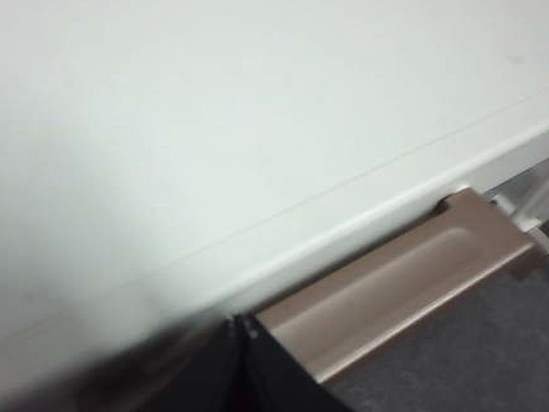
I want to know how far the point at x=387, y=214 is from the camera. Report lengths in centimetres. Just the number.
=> 17.7
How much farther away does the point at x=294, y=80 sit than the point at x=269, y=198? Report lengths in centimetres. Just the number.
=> 3.4
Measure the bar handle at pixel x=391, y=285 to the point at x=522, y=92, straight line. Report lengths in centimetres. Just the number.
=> 9.5
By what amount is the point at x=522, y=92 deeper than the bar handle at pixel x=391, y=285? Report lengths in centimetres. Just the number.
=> 4.4
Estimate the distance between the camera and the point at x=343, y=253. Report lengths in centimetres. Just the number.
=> 17.6
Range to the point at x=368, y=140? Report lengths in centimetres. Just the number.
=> 18.9
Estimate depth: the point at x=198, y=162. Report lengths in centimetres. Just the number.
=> 17.3
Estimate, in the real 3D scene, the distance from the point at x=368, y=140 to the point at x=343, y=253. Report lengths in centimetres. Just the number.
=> 3.9
